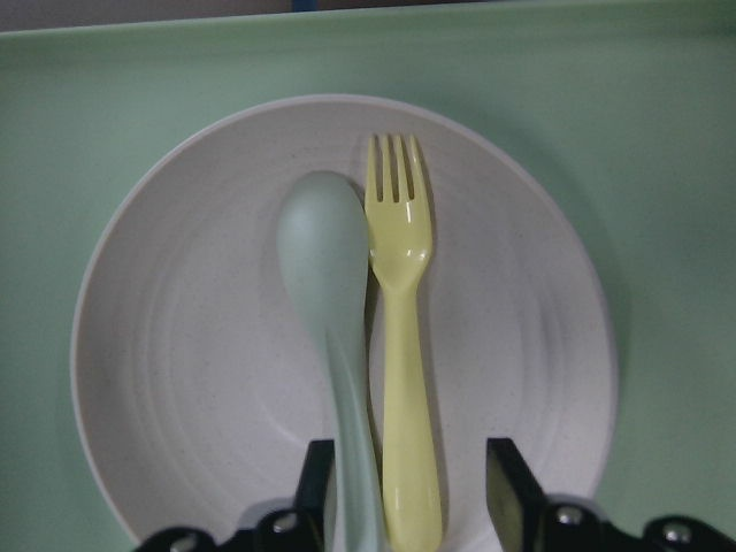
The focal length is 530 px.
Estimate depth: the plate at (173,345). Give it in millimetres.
220

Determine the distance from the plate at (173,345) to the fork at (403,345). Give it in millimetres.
95

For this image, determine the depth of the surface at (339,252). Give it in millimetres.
200

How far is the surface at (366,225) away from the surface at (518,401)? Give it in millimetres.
88

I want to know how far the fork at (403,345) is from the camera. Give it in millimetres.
202

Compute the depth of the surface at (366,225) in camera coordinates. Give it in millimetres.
205

